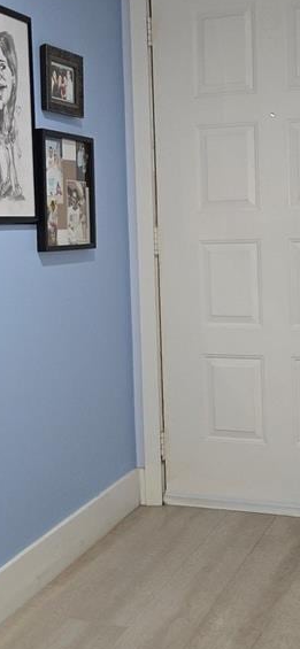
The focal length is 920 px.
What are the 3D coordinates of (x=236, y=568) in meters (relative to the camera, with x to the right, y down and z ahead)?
(0.29, 0.81, 3.13)

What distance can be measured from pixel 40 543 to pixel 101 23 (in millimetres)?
1934

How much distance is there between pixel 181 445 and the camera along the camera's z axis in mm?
3818

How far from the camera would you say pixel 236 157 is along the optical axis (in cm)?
357

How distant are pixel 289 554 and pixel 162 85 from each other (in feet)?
6.07

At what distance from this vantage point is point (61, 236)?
3.14m

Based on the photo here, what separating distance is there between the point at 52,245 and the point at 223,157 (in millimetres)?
907

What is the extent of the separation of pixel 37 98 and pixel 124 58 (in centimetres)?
82

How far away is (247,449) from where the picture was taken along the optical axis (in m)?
3.71

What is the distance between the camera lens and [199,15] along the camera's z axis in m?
3.55

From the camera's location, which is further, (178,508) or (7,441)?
(178,508)

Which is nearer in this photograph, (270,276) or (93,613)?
(93,613)

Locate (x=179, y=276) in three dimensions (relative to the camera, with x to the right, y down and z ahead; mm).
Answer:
(122, -199, 3736)

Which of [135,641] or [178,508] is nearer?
[135,641]

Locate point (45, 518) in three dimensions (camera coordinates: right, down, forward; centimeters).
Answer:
(-35, 64, 308)

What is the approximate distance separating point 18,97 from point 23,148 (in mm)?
163

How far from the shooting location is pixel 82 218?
3.30 meters

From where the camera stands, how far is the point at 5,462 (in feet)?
9.28

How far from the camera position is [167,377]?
150 inches

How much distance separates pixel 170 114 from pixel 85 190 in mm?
577

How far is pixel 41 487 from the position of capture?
3.05 meters
